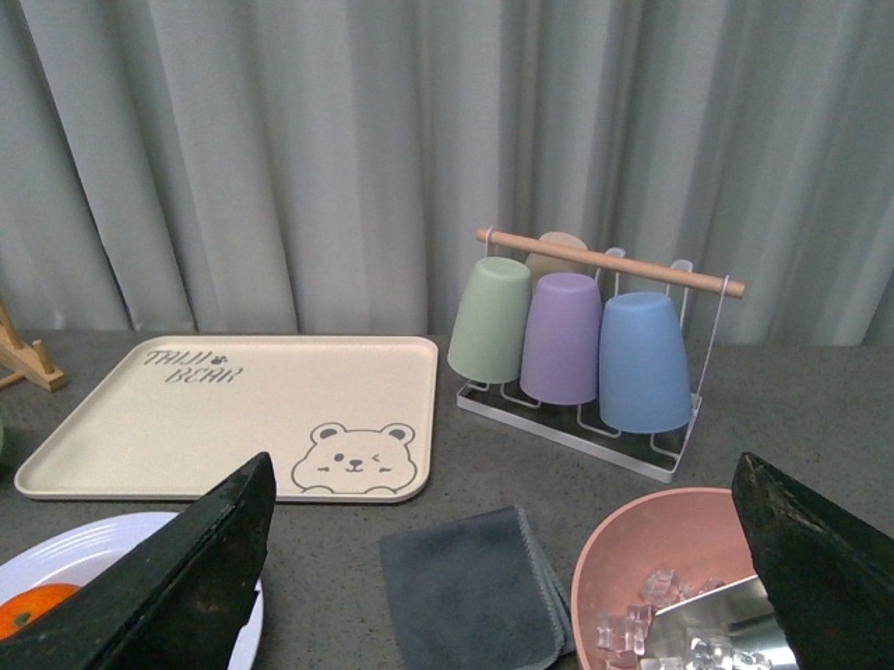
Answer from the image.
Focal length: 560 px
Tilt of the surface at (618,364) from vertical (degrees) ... 10
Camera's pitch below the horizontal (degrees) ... 30
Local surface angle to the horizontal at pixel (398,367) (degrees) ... 0
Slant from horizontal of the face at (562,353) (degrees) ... 77
